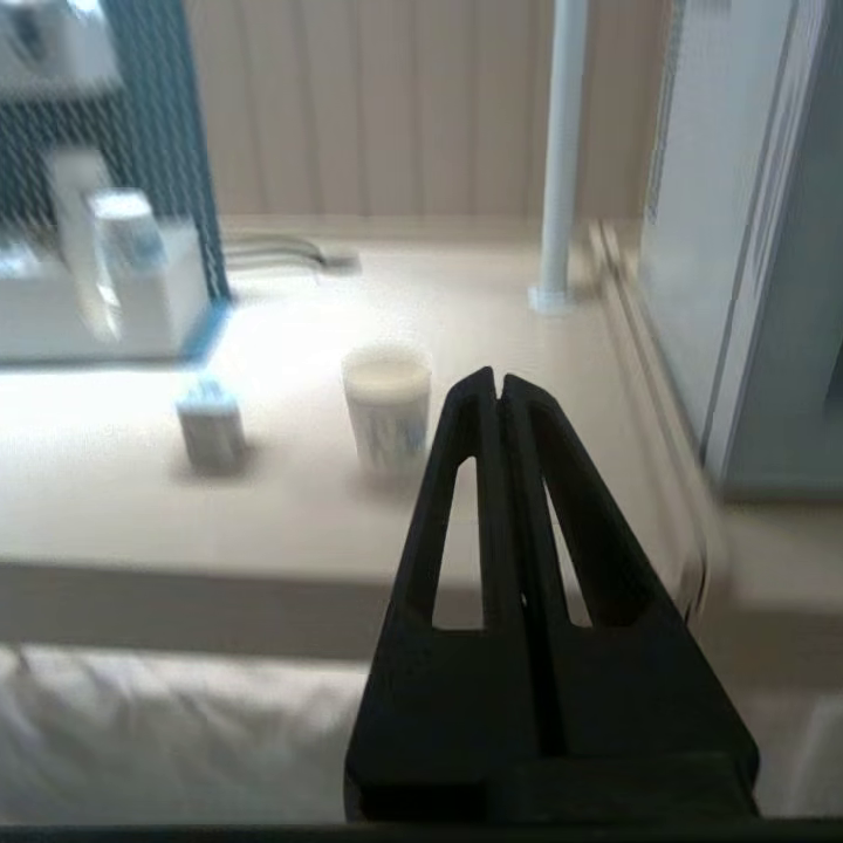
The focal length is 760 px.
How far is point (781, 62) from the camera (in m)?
0.457
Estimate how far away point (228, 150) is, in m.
1.060
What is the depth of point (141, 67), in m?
0.768
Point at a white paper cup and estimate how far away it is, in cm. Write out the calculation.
Position in the image: (388, 370)
Opposite edges: (386, 344), (386, 474)
Span in pixels = 474 − 344 = 130 px
Actual span ≈ 10.1 cm
Distance = focal length × actual span / span in pixels = 760 × 10.1 / 130 = 59.0 cm
